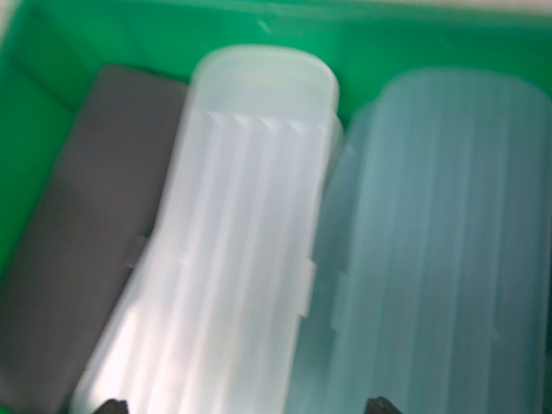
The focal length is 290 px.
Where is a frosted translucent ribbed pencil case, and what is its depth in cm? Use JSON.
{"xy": [203, 333], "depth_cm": 14.5}
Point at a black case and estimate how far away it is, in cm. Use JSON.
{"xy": [93, 218], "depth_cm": 17.1}
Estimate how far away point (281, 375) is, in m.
0.135
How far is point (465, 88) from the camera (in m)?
0.135
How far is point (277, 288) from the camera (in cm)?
14.3
